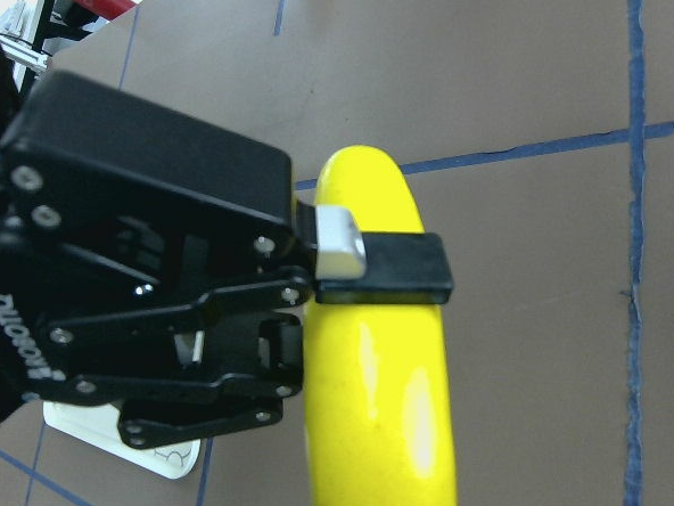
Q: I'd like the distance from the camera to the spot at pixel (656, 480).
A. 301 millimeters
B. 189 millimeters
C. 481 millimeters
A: A.
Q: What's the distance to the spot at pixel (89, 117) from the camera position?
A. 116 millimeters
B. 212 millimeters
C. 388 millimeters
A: A.
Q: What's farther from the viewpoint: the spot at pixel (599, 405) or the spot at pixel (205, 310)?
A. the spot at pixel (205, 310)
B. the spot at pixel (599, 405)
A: B.
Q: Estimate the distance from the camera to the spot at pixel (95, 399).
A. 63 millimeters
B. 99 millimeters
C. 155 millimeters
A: C.
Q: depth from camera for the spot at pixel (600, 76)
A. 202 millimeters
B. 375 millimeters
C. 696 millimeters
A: B.
